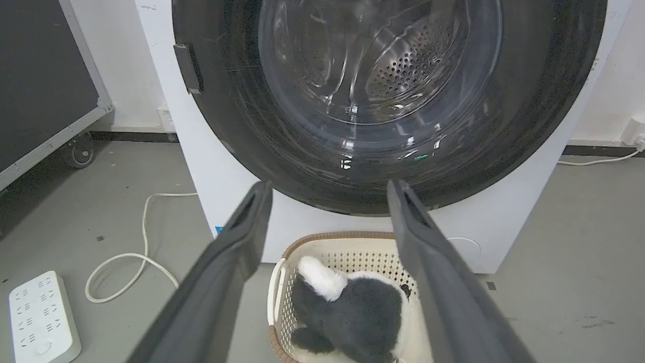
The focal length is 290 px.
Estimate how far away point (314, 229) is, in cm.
56.9
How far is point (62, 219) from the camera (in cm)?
81.7
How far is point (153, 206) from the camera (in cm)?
84.9
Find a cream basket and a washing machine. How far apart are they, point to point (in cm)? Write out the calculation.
Cream basket: pixel (352, 251), depth ≈ 56.8 cm
Washing machine: pixel (356, 75), depth ≈ 42.4 cm
Difference across the image ≈ 29.6 cm
Depth difference = 56.8 - 42.4 = 14.4 cm
Straight-line distance = √(difference across the image² + depth difference²) = √(29.6² + 14.4²) = 32.9 cm
